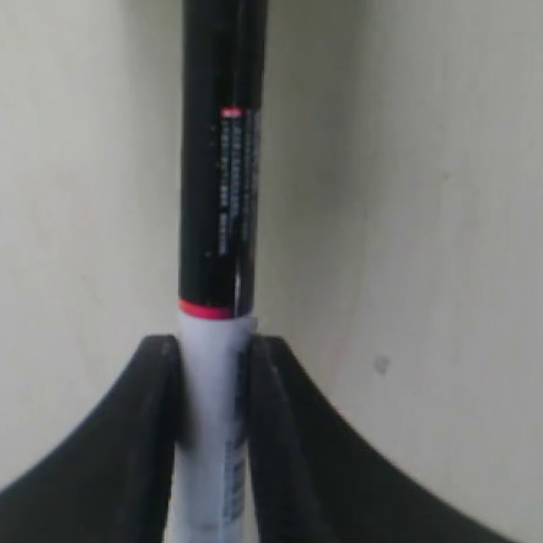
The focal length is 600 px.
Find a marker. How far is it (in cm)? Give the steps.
Pixel: (218, 213)
Opposite edges: (181, 247), (254, 248)
Span in pixels = √((254 − 181)² + (248 − 247)²) = 73 px
Actual span ≈ 1.3 cm
Depth = focal length × actual span / span in pixels = 600 × 1.3 / 73 = 10.7 cm
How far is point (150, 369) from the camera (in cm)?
9.9
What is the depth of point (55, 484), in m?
0.069
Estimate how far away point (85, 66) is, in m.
0.148
